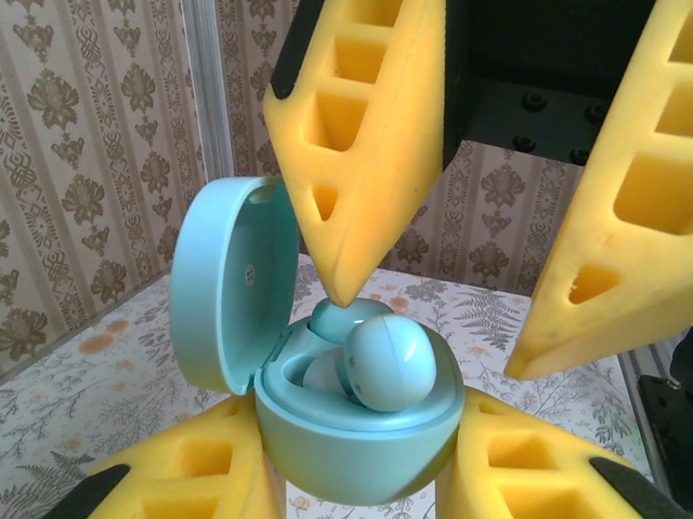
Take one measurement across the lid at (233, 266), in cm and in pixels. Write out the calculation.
Real size ≈ 3.8 cm
Edge pixels: (217, 390), (246, 177)
Apparent size = √((246 − 217)² + (390 − 177)²) = 215 px
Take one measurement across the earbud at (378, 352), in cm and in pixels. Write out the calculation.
Real size ≈ 1.4 cm
Edge pixels: (361, 402), (391, 314)
Apparent size = √((391 − 361)² + (402 − 314)²) = 93 px
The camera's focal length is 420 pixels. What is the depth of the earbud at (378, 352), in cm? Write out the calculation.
Depth = focal length × real size ÷ apparent size = 420 × 1.4 ÷ 93 = 6.3 cm
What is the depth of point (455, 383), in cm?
7.5
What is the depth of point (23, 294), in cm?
54.2
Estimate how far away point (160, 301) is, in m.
0.66
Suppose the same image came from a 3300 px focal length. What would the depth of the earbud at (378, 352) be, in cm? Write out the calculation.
Depth = focal length × real size ÷ apparent size = 3300 × 1.4 ÷ 93 = 49.7 cm
